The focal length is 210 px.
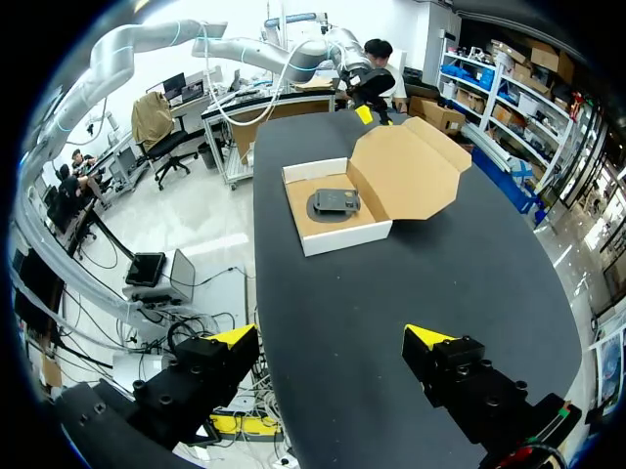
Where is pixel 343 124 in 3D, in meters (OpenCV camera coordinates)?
(0.057, -0.448, 0.636)

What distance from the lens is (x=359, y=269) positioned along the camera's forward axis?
30.6 centimetres

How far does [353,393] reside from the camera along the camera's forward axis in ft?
0.674

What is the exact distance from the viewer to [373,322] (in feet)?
0.849

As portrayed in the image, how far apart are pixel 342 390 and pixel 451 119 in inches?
92.72

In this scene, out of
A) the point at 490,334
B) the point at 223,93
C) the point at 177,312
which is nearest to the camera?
the point at 490,334

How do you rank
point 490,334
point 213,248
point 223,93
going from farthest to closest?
point 223,93 → point 213,248 → point 490,334

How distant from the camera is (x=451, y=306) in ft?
0.877

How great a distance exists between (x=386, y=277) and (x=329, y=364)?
0.151m

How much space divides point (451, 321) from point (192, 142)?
144.58 inches

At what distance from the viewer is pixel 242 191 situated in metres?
1.570

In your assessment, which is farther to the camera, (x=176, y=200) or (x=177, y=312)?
(x=176, y=200)

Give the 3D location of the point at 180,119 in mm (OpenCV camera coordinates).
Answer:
(-1711, -1514, 1561)

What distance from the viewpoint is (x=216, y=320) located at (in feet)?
2.823

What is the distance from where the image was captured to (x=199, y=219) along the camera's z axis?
1.400 metres

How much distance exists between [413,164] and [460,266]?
19.8 cm

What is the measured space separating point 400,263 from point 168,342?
109.8cm

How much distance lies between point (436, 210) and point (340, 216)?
0.163 metres

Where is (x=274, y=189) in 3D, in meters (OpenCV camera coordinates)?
(-0.114, -0.130, 0.415)

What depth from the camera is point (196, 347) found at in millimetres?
67

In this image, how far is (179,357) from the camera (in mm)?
61

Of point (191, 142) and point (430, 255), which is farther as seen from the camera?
point (191, 142)
